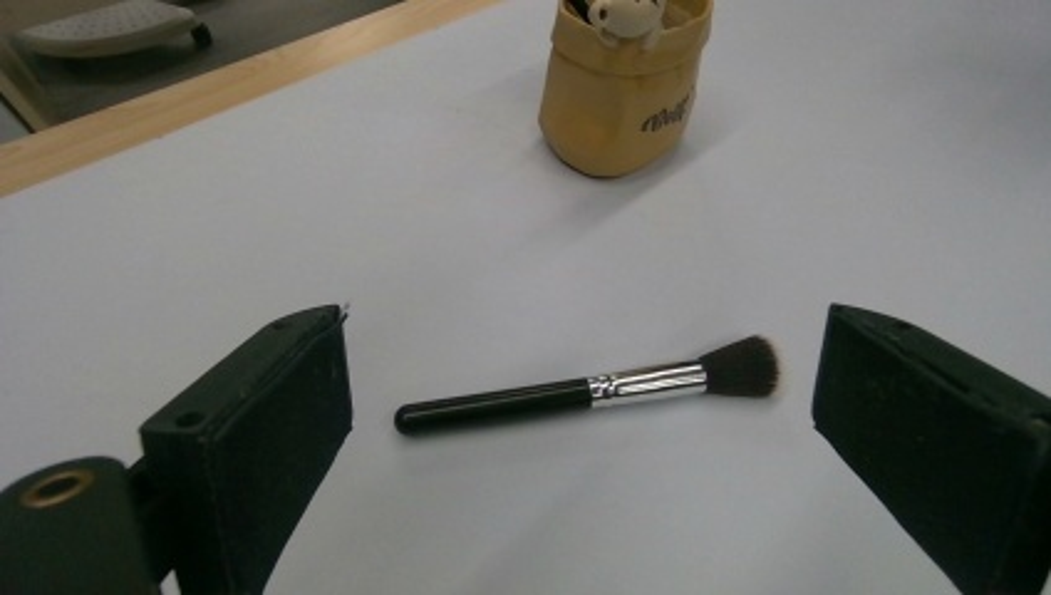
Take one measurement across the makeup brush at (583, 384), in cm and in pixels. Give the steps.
Real span ~ 13.9 cm
Edges: (417, 402), (777, 364)
Apparent span = sqrt((777 - 417)**2 + (402 - 364)**2) = 362 px
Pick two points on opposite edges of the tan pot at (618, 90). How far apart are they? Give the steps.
Real span ~ 7.6 cm
Edges: (546, 88), (695, 88)
Apparent span = 695 - 546 = 149 px
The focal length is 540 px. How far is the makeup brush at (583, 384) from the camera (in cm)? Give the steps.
Distance from the camera = focal length * real span / apparent span = 540 * 13.9 / 362 = 20.7 cm
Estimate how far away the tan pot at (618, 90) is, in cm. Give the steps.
Distance from the camera = focal length * real span / apparent span = 540 * 7.6 / 149 = 27.5 cm
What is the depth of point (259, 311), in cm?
24.2
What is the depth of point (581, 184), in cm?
29.1
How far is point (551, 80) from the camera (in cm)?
27.4
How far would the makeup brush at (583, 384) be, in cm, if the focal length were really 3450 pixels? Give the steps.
Distance from the camera = focal length * real span / apparent span = 3450 * 13.9 / 362 = 132.5 cm
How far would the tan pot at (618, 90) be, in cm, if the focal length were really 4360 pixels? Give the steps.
Distance from the camera = focal length * real span / apparent span = 4360 * 7.6 / 149 = 222.4 cm
